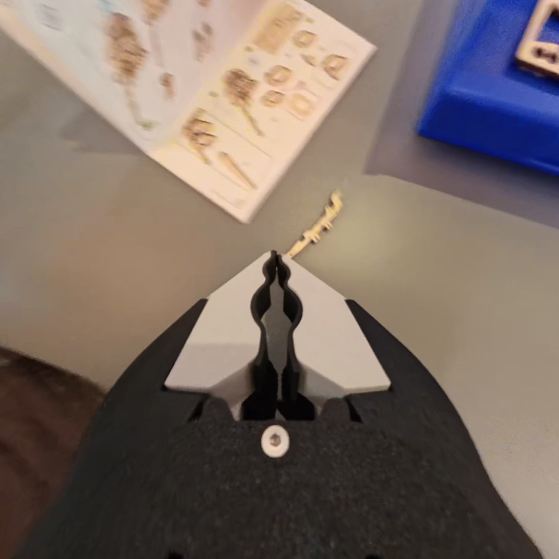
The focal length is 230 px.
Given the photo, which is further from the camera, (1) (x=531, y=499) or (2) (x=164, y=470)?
(1) (x=531, y=499)

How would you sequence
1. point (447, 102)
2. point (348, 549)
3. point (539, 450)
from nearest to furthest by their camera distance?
point (348, 549), point (447, 102), point (539, 450)

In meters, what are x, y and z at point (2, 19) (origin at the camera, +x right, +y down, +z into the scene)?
(-0.116, -0.109, 0.098)

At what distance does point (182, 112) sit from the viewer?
6.82 inches

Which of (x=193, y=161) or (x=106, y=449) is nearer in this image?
(x=106, y=449)

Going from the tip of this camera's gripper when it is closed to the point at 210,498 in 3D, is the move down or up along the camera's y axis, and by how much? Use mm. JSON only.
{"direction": "down", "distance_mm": 54}

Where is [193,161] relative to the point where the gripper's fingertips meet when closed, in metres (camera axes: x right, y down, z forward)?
(-0.062, -0.070, 0.017)

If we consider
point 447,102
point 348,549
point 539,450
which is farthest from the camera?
point 539,450

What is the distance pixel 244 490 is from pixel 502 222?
21.3cm

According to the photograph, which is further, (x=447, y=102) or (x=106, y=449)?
(x=447, y=102)

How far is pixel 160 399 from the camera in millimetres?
61

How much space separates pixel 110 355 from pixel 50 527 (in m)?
0.141

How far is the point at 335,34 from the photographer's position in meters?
0.176

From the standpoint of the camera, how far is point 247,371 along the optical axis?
6.8cm

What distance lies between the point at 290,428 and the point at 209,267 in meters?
0.131

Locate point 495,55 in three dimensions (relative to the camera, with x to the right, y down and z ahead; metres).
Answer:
(0.158, -0.163, 0.171)

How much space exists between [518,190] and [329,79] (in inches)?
6.11

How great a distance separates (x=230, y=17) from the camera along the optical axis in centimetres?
16.1

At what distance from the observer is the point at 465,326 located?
0.507 ft

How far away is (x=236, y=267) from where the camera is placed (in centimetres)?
16.4

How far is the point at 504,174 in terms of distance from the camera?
0.164 metres

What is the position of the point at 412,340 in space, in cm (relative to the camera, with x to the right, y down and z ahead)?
(8.8, 4.0, 15.5)

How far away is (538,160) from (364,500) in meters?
0.201

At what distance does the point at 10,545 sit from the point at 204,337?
228mm

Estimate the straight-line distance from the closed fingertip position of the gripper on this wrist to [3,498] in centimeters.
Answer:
24.0

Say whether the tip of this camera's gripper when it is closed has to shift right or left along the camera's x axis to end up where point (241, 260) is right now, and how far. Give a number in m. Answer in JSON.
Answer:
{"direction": "left", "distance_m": 0.026}

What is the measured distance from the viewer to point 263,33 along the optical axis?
17.7 cm
